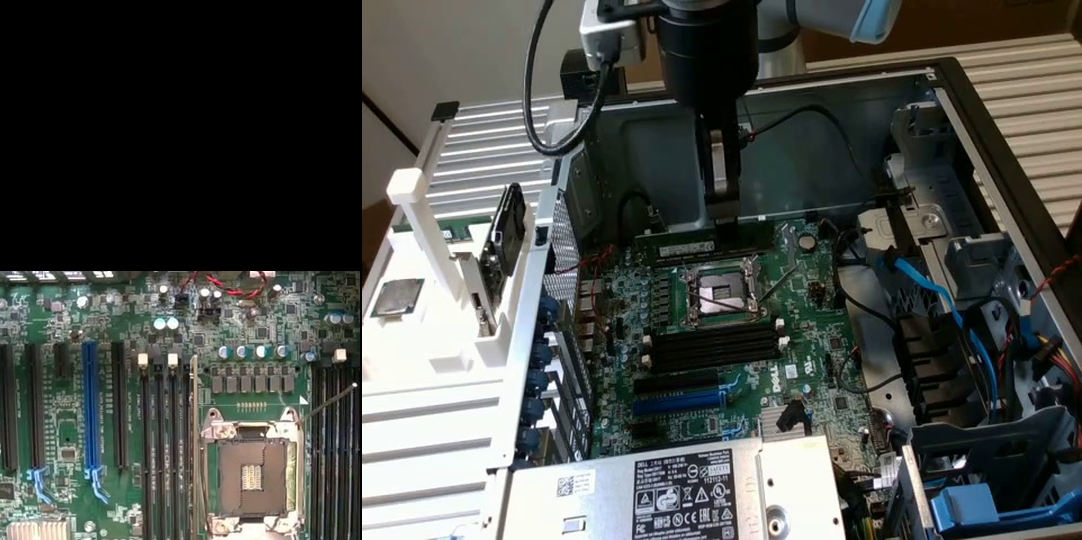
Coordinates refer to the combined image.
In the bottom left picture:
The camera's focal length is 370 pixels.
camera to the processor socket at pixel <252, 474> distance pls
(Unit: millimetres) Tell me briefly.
278 millimeters.
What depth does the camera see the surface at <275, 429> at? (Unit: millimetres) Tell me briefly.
276 millimeters or so.
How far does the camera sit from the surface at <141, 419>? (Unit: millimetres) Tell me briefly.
Depth: 270 millimeters.
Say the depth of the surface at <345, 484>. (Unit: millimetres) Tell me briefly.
I'd say 278 millimeters.
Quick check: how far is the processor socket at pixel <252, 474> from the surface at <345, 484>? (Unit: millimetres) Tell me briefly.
Best guess: 70 millimeters.
